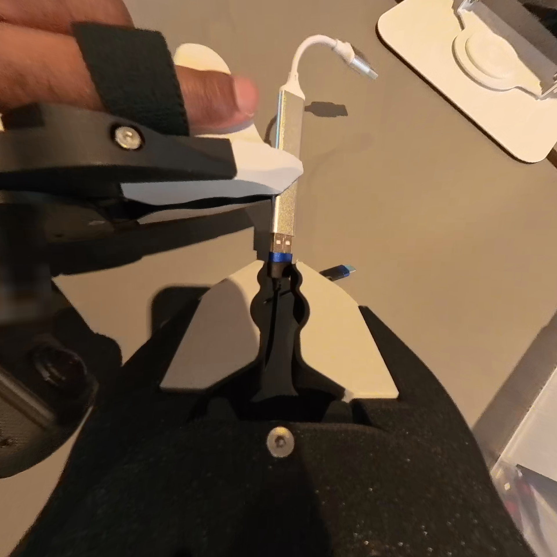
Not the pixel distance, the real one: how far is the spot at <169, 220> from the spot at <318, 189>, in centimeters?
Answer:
roughly 11.9 centimeters
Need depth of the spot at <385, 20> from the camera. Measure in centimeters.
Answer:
roughly 25.0 centimeters
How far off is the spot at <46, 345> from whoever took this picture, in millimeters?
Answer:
roughly 91 millimeters
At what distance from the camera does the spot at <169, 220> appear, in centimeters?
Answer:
roughly 14.0 centimeters
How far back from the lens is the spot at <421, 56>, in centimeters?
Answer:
roughly 24.5 centimeters
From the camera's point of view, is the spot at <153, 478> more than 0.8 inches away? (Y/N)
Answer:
Y
